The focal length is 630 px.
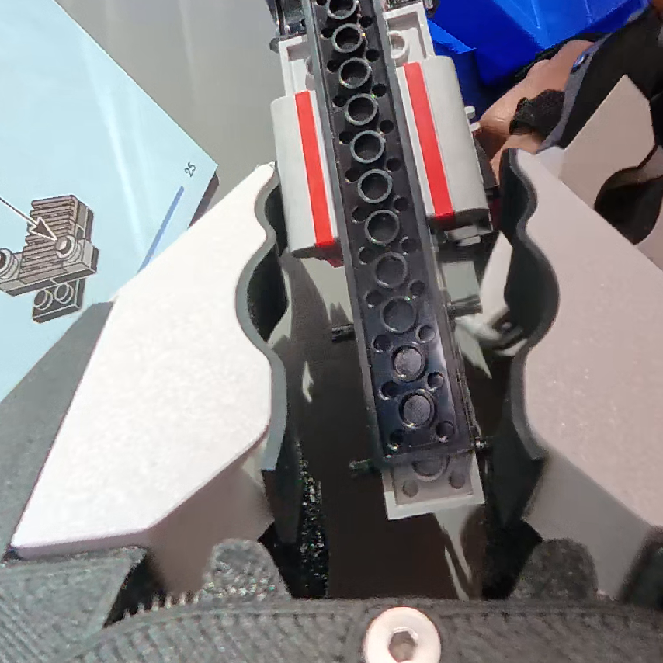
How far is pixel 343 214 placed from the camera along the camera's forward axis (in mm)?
112

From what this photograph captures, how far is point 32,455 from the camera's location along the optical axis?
7.8cm

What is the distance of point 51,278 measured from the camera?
0.404ft

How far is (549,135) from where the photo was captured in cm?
19.5

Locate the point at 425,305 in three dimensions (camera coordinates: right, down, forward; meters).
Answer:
(0.018, -0.006, 0.110)

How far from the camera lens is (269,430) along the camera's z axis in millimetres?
77

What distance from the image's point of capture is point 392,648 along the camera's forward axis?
0.06 meters

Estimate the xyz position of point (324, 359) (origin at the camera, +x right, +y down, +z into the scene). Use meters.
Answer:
(0.000, 0.006, 0.189)

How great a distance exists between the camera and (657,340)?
81 millimetres

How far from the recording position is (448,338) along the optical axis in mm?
107

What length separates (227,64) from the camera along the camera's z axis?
0.571 feet
